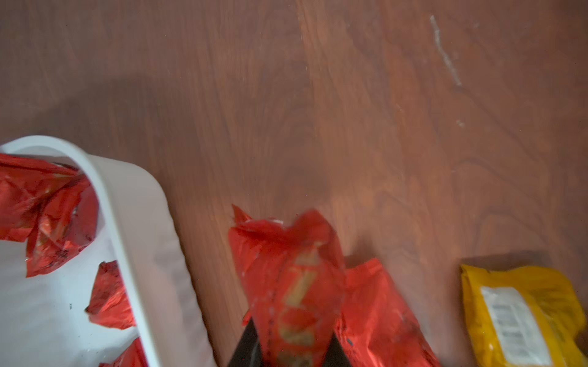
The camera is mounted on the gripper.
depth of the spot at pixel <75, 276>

0.20 metres

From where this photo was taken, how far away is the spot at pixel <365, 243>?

0.16 metres

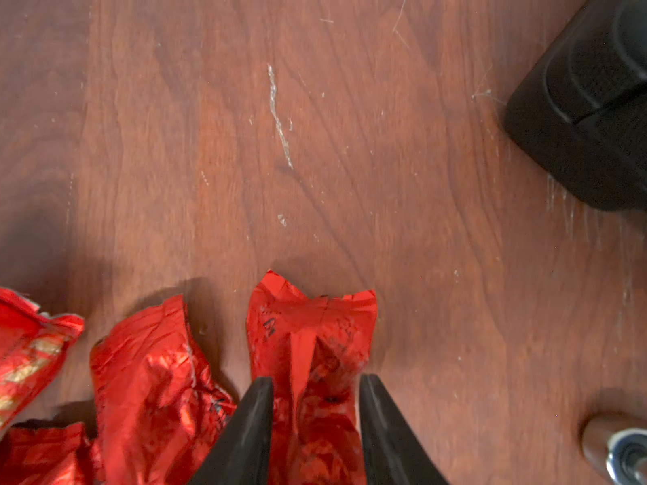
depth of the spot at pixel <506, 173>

0.14 metres

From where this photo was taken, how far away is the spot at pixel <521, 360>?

0.13 metres

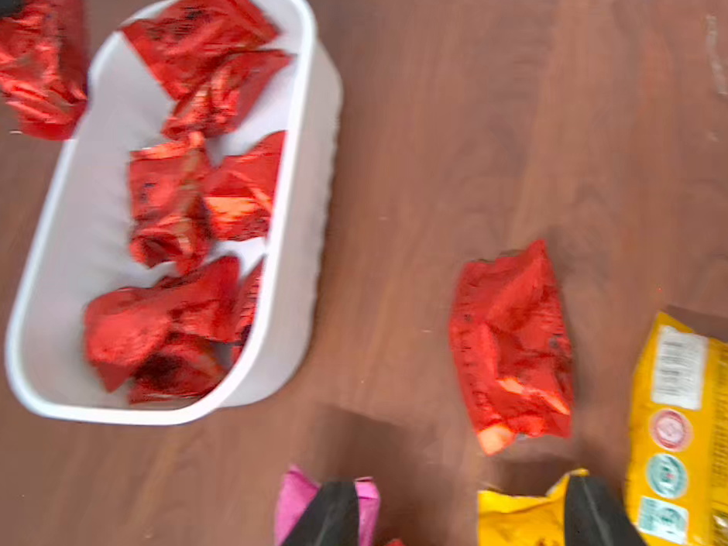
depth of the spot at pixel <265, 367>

0.28 metres

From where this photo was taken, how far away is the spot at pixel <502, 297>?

0.26 metres

